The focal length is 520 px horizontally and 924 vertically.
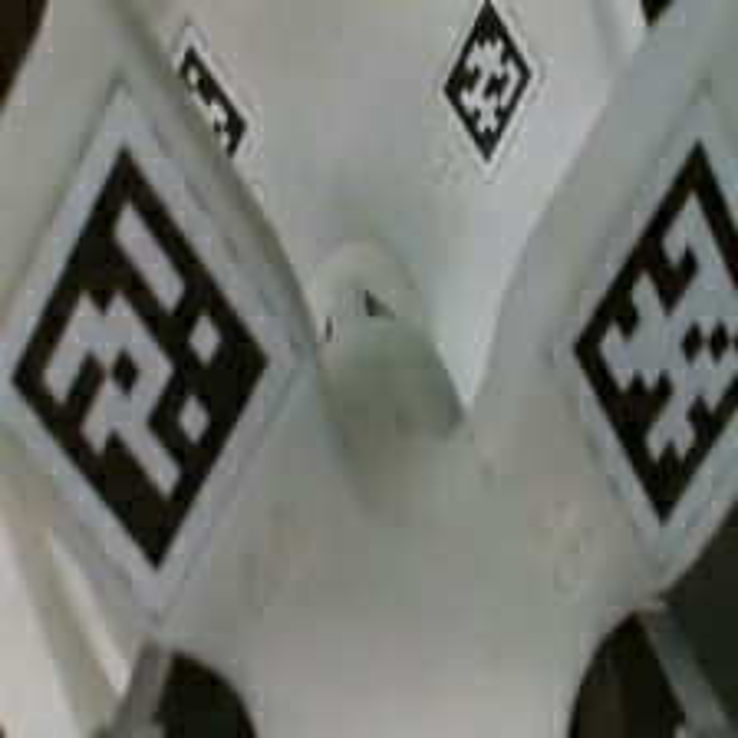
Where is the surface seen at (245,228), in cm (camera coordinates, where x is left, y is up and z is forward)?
(1.4, 0.8, 5.6)

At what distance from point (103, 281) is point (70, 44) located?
0.53 inches

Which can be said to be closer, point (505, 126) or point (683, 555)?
point (683, 555)

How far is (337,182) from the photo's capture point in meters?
0.166

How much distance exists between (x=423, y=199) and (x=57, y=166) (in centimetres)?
12.8

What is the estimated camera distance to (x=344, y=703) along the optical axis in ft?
0.220

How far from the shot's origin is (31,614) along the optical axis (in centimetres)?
15.2

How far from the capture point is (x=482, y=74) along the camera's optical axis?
0.165 metres

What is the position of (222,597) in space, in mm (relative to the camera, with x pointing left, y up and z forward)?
(18, -16, 63)

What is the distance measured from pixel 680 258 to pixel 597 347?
0.011 m

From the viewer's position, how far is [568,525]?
0.065 meters

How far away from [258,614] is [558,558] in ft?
0.124

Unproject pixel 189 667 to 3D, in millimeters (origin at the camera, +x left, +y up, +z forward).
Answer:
(23, -21, 64)

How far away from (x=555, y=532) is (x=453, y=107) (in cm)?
11.6

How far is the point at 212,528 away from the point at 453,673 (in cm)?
3.2

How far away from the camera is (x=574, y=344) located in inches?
2.41

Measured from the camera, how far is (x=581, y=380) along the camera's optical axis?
0.062m

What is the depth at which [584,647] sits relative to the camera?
0.069 metres

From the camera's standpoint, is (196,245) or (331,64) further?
(331,64)

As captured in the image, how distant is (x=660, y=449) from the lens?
6.4cm
